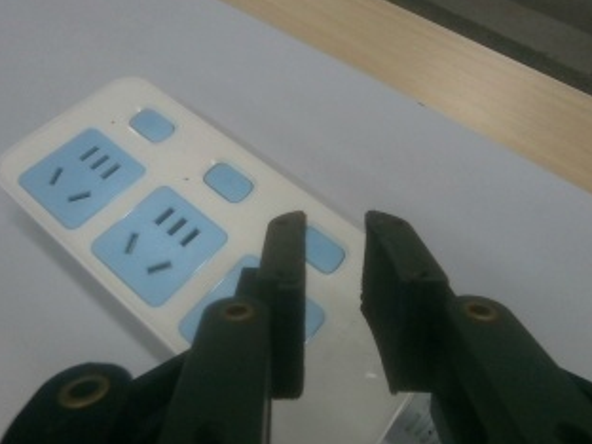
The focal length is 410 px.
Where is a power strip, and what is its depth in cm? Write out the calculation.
Position in the image: (152, 196)
Edges: (158, 335), (293, 184)
Size in the image = √((293 - 158)² + (335 - 184)²) = 203 px
Physical size ≈ 7.0 cm
Distance = focal length × physical size / size in the image = 410 × 7.0 / 203 = 14.1 cm
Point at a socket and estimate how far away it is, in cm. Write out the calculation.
Position in the image: (156, 247)
Edges: (121, 279), (195, 208)
Size in the image = √((195 - 121)² + (279 - 208)²) = 103 px
Physical size ≈ 3.4 cm
Distance = focal length × physical size / size in the image = 410 × 3.4 / 103 = 13.5 cm
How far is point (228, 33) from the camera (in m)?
0.24
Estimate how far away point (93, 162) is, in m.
0.15
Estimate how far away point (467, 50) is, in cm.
27.8
